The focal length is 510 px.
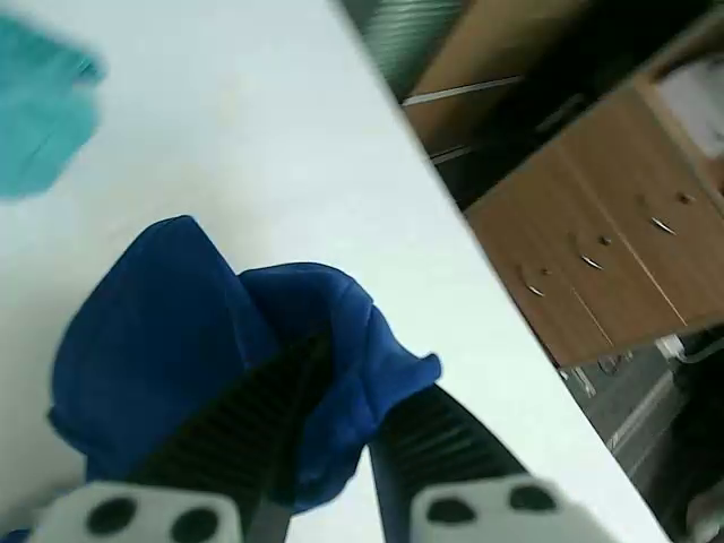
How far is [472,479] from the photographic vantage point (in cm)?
8.5

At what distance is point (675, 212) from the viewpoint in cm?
104.2

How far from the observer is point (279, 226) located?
0.378 meters

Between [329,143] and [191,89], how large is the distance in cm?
11.2

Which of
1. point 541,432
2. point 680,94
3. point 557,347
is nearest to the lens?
point 541,432

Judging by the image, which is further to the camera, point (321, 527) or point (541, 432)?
point (541, 432)

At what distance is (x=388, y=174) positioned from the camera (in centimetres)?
44.1

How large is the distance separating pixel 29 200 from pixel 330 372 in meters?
0.281

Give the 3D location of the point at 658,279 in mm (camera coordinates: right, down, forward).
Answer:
(624, 18, 1118)

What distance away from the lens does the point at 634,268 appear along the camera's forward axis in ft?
3.760

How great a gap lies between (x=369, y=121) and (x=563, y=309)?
1016 millimetres

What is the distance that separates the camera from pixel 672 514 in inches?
54.33

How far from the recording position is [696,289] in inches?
42.03

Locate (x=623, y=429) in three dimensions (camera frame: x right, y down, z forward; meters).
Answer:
(0.694, 0.435, 1.416)

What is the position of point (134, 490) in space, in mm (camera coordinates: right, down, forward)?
(-35, 32, 76)

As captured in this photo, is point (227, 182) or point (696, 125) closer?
point (227, 182)

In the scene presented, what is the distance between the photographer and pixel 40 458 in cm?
27.2

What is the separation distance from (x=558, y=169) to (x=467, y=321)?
0.880m

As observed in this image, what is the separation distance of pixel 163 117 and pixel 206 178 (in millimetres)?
53

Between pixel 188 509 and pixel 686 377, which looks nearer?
pixel 188 509

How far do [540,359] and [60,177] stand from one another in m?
0.392

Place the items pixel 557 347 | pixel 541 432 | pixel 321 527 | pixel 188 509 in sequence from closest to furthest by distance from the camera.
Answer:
pixel 188 509
pixel 321 527
pixel 541 432
pixel 557 347

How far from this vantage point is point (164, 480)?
0.083m
